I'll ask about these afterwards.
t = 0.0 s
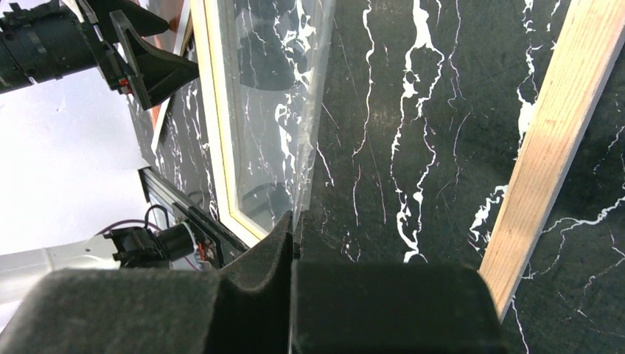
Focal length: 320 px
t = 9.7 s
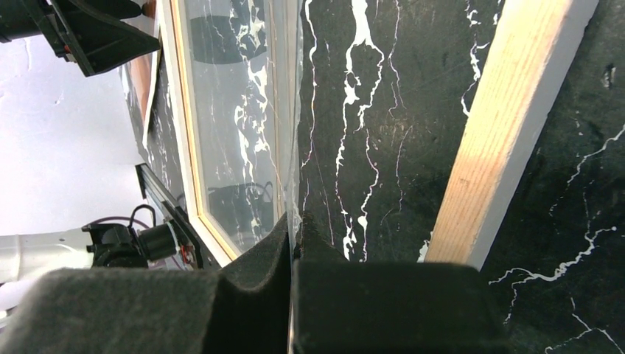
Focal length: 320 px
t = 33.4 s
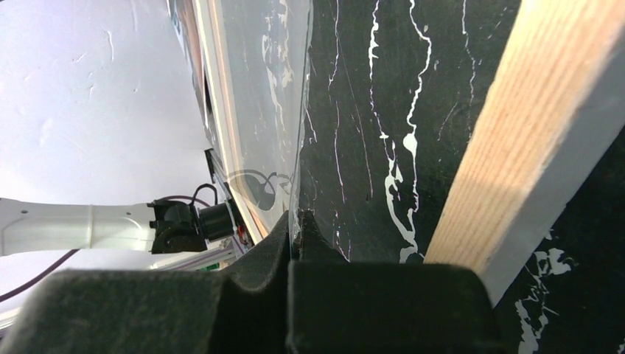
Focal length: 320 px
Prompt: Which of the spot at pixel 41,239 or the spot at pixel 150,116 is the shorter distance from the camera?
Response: spot at pixel 41,239

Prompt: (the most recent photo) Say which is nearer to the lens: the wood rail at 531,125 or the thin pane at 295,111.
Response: wood rail

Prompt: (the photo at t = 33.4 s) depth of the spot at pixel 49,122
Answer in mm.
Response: 659

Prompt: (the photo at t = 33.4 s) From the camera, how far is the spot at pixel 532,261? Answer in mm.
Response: 81

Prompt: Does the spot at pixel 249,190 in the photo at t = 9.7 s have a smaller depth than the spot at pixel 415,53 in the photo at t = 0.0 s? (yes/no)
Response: no

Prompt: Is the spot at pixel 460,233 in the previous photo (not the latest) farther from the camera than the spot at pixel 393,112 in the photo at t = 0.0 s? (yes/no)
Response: no

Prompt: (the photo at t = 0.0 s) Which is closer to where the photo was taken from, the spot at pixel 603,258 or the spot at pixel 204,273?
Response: spot at pixel 204,273

